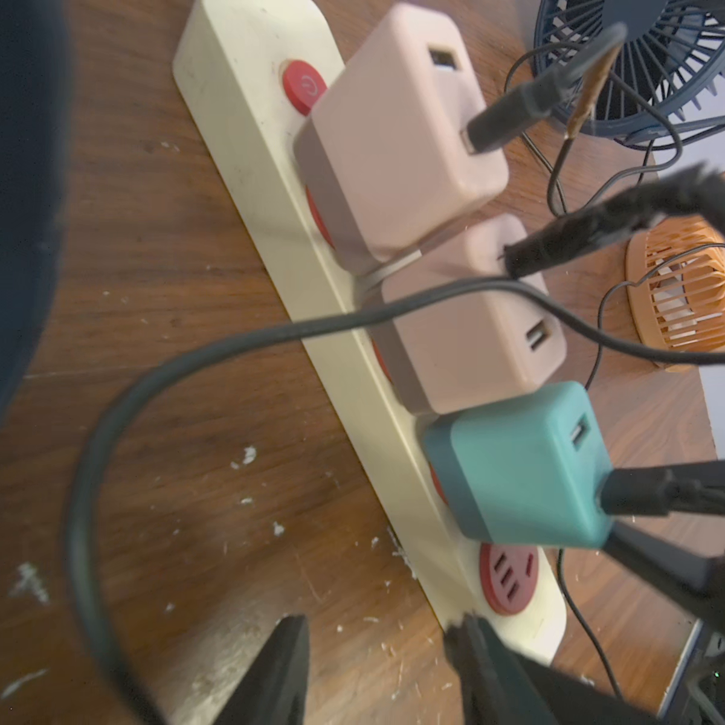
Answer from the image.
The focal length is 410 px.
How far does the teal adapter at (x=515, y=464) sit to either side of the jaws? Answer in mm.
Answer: 41mm right to line up with the teal adapter at (x=515, y=464).
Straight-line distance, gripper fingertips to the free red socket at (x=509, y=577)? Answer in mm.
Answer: Looks like 82mm.
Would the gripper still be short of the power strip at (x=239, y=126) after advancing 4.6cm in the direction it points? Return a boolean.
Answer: true
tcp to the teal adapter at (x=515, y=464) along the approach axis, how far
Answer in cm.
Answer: Roughly 4.0cm ahead of the tips.
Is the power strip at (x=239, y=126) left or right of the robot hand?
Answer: Left, I think.
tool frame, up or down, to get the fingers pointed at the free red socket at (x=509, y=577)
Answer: For pointing at the free red socket at (x=509, y=577), the required vertical shift in the gripper frame is down.
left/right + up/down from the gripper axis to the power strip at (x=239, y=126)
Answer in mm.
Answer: The sideways and vertical offset from the gripper's axis to the power strip at (x=239, y=126) is 46mm left and 100mm up.
